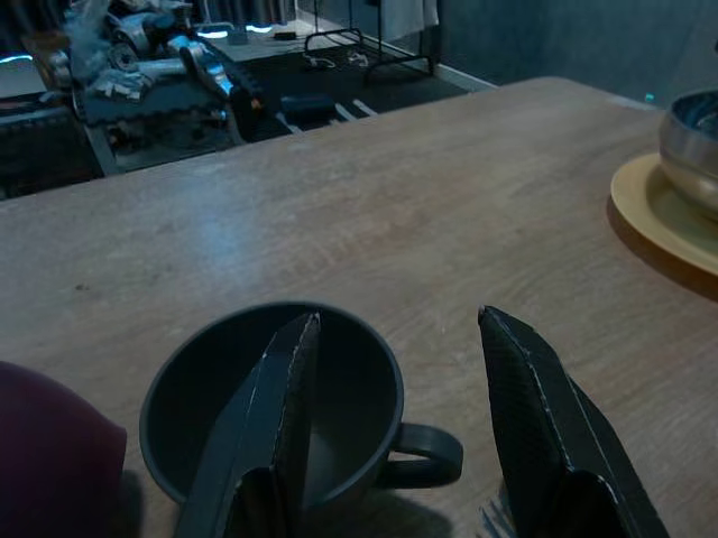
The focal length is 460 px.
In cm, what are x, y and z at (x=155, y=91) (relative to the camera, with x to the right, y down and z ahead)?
(-65.4, -55.2, 142.6)

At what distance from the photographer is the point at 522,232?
34.8cm

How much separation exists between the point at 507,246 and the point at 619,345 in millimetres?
105

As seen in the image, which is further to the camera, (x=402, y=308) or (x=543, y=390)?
(x=402, y=308)

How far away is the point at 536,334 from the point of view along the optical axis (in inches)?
3.55

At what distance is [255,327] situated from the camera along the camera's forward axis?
0.680 ft

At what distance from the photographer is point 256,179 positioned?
1.402ft

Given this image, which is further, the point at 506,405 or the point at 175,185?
the point at 175,185

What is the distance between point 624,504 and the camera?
0.06 meters

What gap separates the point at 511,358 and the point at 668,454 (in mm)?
173

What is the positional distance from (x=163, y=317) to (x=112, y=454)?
0.12m

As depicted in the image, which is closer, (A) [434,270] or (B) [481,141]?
(A) [434,270]

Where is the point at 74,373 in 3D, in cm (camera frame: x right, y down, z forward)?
(-16.0, 5.9, 25.2)

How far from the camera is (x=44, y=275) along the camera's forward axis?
32.1 cm

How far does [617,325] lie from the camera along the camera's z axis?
0.882 feet

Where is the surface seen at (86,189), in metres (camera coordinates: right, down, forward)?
(-0.257, -0.072, 0.422)

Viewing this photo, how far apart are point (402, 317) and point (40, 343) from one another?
0.706 ft

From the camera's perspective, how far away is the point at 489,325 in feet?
0.34

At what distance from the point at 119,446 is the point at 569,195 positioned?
36.4cm

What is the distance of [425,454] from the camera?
0.16m

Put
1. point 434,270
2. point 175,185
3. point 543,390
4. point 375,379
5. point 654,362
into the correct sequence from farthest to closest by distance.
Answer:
1. point 175,185
2. point 434,270
3. point 654,362
4. point 375,379
5. point 543,390

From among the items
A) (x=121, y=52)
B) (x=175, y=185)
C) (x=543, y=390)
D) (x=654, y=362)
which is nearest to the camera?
(x=543, y=390)

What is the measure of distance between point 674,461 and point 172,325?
10.63 inches
